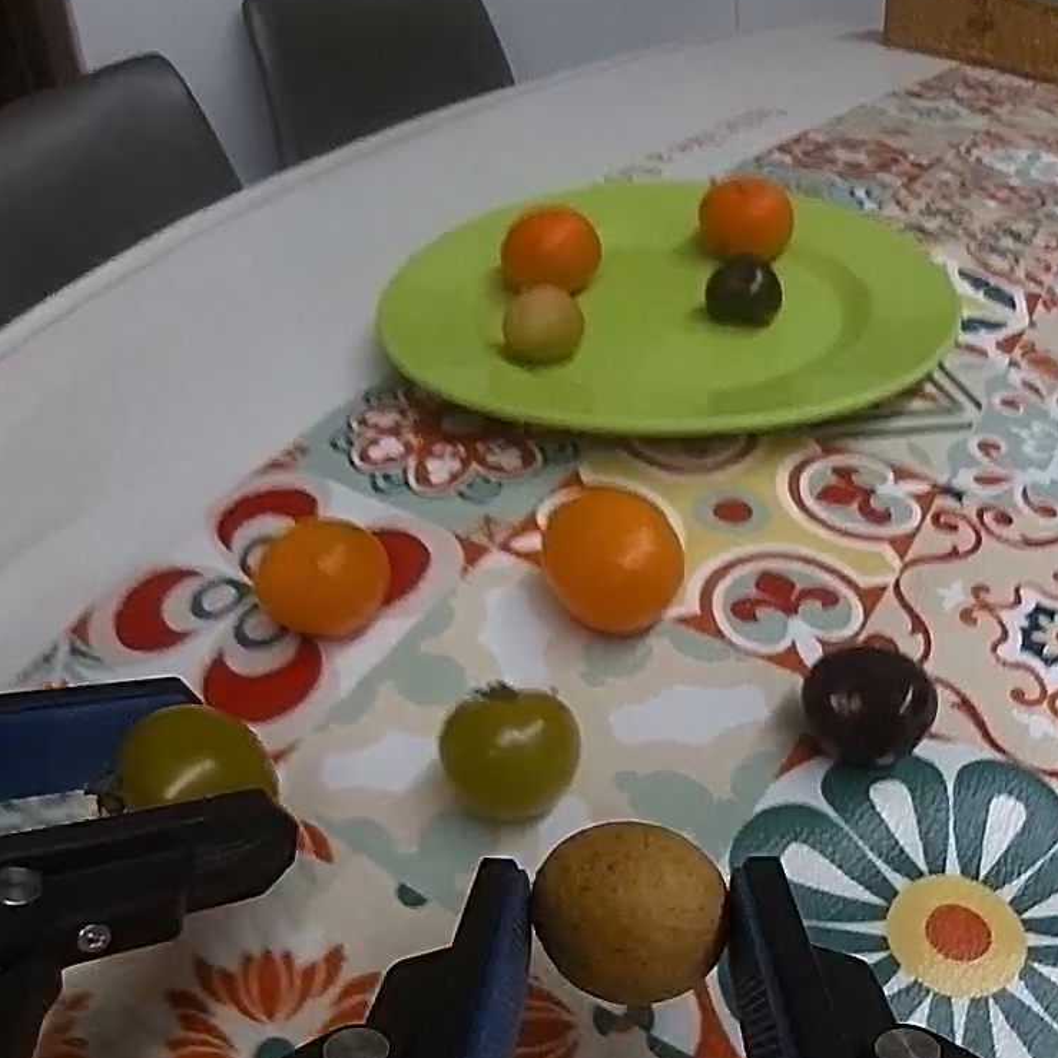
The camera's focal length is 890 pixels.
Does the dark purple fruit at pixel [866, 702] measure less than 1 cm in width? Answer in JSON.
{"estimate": false}

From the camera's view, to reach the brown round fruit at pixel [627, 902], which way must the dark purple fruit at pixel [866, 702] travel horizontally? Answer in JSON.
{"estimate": "left"}

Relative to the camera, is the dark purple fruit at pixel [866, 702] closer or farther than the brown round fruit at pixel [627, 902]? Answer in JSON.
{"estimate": "farther"}

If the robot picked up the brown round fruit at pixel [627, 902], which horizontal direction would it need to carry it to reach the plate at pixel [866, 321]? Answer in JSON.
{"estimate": "right"}

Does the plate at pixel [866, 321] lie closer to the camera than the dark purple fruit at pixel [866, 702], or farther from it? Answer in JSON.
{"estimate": "farther"}

